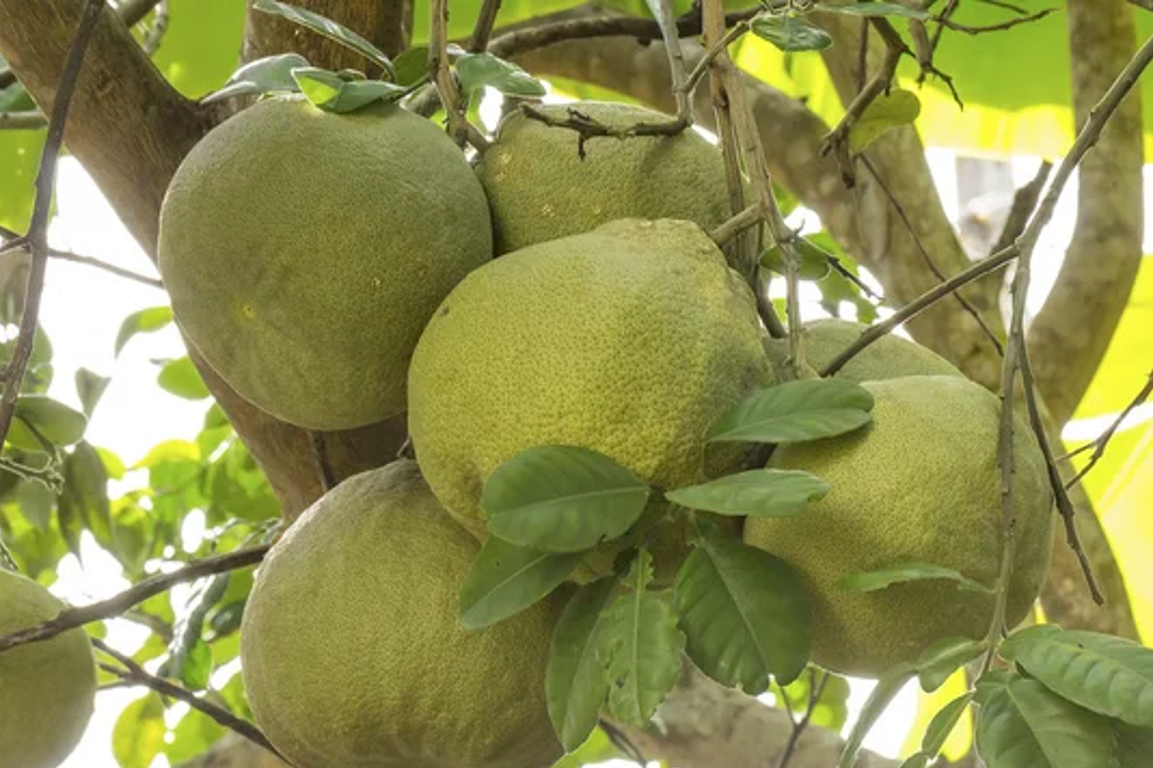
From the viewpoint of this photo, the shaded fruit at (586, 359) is 108.0cm away.
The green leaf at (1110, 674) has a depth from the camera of 93.5cm.
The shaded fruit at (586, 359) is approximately 16.9cm in width.
